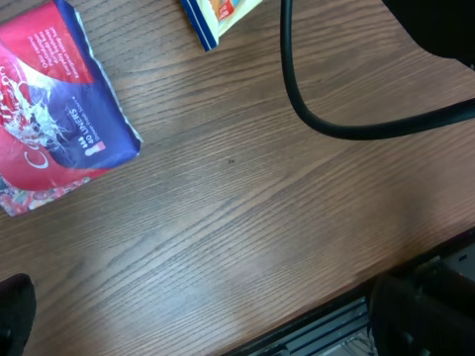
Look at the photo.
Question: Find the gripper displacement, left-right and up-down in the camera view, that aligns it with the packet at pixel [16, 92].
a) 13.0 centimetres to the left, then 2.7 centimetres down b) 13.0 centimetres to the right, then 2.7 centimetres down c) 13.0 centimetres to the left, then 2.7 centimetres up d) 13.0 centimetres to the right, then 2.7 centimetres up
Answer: c)

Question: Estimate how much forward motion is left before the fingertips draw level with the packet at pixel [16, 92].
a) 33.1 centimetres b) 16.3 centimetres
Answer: b)

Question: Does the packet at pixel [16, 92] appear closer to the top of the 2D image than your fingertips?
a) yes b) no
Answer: a)

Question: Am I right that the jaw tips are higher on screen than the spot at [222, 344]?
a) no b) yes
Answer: b)

